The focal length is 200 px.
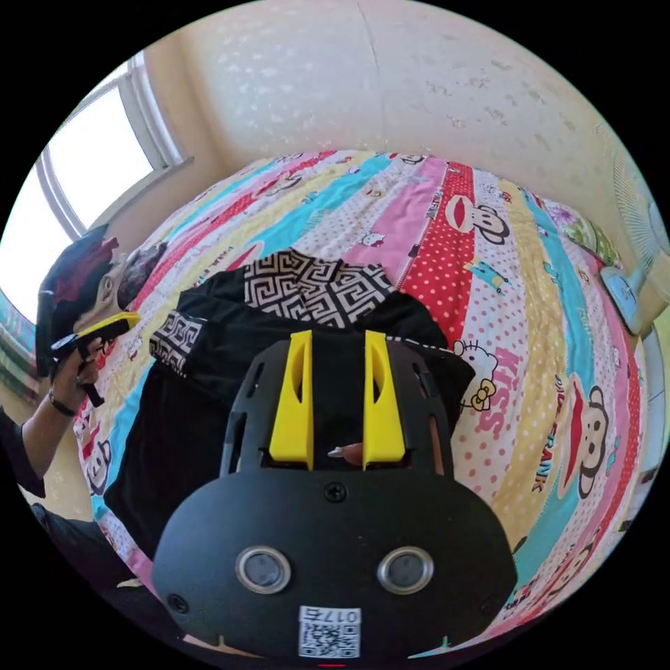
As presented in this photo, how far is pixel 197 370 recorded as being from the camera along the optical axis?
219 mm

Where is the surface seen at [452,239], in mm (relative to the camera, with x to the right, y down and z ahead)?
(213, -186, 291)

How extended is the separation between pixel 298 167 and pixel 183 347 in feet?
2.62

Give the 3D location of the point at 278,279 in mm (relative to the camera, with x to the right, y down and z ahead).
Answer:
(-84, -90, 270)

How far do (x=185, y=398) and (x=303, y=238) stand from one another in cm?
32.3

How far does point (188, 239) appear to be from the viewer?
1.471 ft

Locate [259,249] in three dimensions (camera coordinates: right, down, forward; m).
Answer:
(-0.144, -0.173, 0.330)

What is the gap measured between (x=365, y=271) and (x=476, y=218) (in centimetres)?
32.9

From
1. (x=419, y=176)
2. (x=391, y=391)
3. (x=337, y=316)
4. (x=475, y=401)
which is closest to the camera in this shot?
(x=391, y=391)

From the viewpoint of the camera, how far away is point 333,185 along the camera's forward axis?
446mm

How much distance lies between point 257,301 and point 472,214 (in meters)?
0.48

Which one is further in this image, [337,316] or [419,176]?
[419,176]

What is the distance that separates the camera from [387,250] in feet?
0.95

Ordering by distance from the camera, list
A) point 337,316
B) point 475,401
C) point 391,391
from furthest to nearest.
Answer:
point 337,316 → point 475,401 → point 391,391

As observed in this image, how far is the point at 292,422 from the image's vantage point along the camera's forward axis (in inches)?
2.70

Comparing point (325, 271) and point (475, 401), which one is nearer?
point (475, 401)

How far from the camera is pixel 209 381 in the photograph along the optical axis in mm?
211

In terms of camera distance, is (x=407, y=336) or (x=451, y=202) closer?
(x=407, y=336)

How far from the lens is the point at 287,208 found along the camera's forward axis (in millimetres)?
407

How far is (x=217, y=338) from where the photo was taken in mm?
230

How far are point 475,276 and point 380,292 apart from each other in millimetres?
160

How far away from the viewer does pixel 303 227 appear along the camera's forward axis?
35.1 cm

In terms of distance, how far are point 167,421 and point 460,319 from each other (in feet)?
1.32
